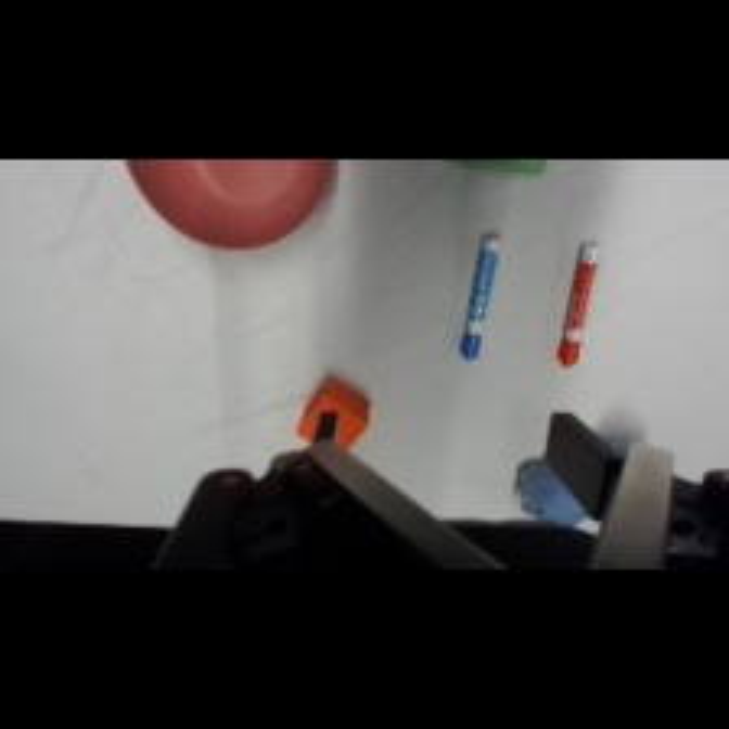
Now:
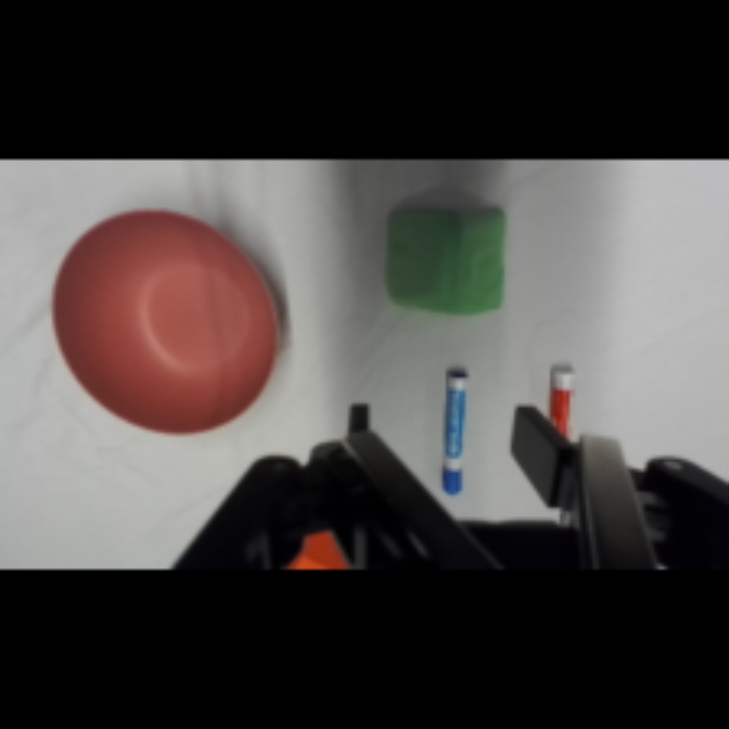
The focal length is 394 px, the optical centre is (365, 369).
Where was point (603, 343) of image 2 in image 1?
[632, 223]
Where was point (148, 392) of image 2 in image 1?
[195, 211]
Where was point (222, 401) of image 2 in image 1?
[268, 226]
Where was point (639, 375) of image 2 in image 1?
[660, 260]
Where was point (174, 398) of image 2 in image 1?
[219, 221]
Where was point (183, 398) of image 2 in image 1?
[229, 223]
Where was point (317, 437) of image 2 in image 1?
[348, 290]
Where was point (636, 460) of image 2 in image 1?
[642, 346]
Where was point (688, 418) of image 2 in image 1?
[697, 309]
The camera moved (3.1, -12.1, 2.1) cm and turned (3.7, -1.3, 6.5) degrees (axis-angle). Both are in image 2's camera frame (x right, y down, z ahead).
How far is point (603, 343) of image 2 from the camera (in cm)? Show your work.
Same point in image 1: (632, 223)
Lens distortion: small
Without the rotation = (632, 223) rotated by (-3.7, 1.3, -6.5) degrees = (622, 220)
Disparity in y = 220 - 343 = -123 px
Pixels from centre = 220 - 369 = -149 px
Depth = (focal length * move down - pixels from centre * move ahead) / disparity = (394 * (-12.1) - (-149) * 2.1) / (-123) = (-4767.4 - (-312.9)) / (-123) = -4454.5 / (-123) = 36.2 cm
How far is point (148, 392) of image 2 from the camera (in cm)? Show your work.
Same point in image 1: (195, 211)
Lens distortion: small
Without the rotation = (195, 211) rotated by (-3.7, 1.3, -6.5) degrees = (194, 260)
Disparity in y = 260 - 392 = -132 px
Pixels from centre = 260 - 369 = -109 px
Depth = (focal length * move down - pixels from centre * move ahead) / disparity = (394 * (-12.1) - (-109) * 2.1) / (-132) = (-4767.4 - (-228.9)) / (-132) = -4538.5 / (-132) = 34.4 cm
